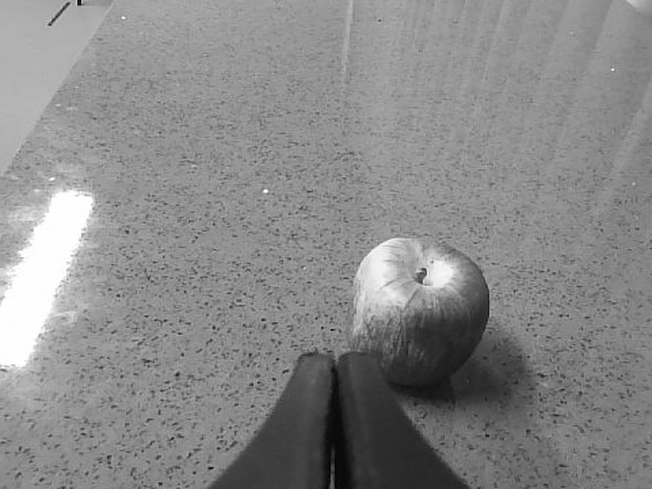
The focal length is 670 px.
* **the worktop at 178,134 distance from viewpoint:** 54 centimetres.
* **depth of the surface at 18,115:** 227 centimetres.
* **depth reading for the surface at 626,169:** 56 centimetres.
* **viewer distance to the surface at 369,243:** 45 centimetres.
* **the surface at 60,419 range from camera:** 32 centimetres.
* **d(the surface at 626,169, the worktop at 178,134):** 37 centimetres.
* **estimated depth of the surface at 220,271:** 41 centimetres.
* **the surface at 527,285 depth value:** 43 centimetres.
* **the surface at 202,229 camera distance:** 45 centimetres.
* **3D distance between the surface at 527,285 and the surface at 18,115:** 222 centimetres.
